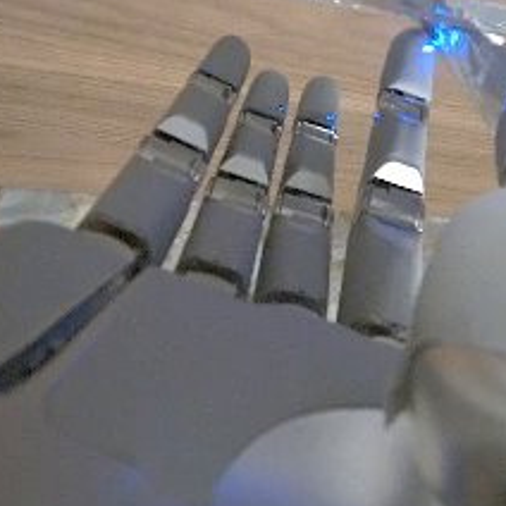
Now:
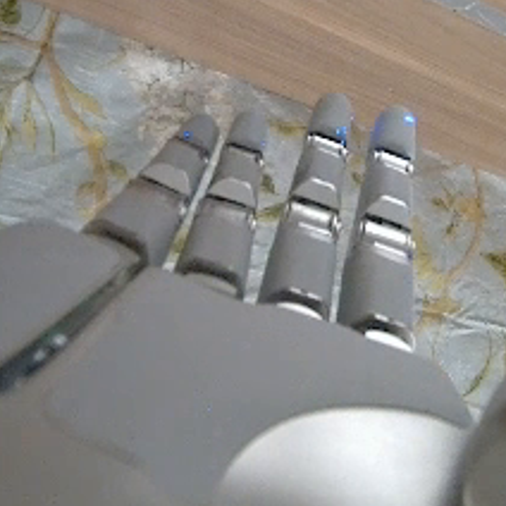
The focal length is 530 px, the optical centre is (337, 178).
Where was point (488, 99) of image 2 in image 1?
[477, 122]
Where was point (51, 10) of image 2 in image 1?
out of view
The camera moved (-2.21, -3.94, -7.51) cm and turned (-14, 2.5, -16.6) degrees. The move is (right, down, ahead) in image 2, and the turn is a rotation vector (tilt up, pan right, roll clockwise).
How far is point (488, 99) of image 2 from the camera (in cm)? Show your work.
In image 1: (477, 122)
Lens distortion: small, but non-square pixels can throw off triangulation
Depth ≈ 45.4 cm
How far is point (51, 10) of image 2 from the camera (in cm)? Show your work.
In image 1: out of view, so can't triangulate
Depth ≈ 47.9 cm
